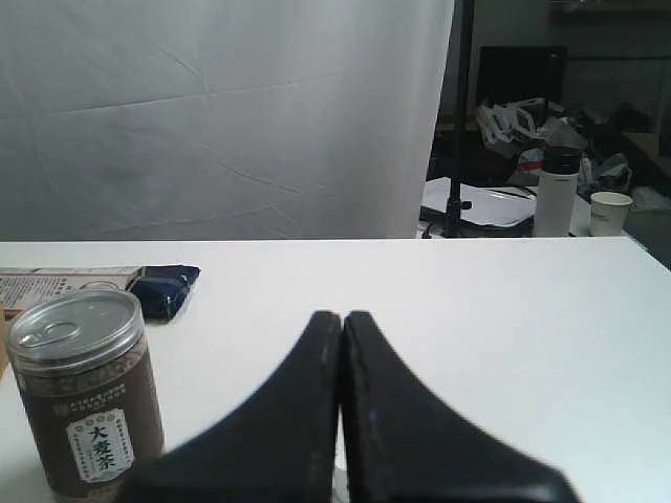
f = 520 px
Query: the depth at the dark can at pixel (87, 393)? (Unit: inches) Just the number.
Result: 11.3
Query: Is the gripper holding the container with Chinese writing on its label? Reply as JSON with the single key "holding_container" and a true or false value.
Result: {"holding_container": false}
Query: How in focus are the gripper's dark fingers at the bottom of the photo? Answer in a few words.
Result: Blurry and out of focus
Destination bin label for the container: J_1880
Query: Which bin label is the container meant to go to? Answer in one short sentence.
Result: The container should go to the bin labelled J_1880.
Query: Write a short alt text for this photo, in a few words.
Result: Gripper over a white table with a dark container
